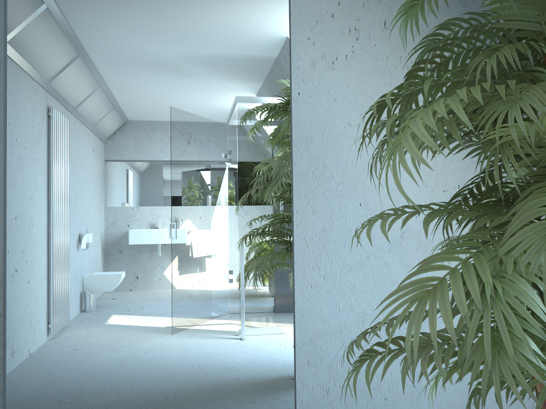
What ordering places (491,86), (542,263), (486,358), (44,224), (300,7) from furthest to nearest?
(300,7) → (44,224) → (491,86) → (542,263) → (486,358)

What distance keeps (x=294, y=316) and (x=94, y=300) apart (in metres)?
0.79

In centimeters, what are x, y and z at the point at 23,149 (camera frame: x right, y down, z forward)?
(-94, -21, 178)

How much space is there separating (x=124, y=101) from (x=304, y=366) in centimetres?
128

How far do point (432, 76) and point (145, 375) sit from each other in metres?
1.48

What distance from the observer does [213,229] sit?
1.90 m

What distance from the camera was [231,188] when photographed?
1.91 m

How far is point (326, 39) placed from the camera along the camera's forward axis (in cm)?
199

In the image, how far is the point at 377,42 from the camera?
203cm

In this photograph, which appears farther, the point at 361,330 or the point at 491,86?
the point at 361,330

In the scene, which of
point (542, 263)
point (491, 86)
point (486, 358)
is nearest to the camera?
point (486, 358)

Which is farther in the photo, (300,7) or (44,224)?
(300,7)

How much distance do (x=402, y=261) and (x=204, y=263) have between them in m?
0.84

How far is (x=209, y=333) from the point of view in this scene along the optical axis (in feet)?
6.17

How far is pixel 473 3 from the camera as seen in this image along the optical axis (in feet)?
6.70

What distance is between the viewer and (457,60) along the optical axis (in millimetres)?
1177

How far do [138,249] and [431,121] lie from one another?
1.39m

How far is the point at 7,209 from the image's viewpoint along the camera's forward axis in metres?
1.77

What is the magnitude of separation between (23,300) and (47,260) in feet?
0.55

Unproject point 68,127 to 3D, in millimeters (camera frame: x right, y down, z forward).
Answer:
(-784, -297, 1813)

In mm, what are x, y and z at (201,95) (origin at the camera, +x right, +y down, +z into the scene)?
(-289, -441, 1904)

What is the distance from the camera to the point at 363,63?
2013 mm

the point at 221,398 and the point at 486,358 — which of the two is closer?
the point at 486,358
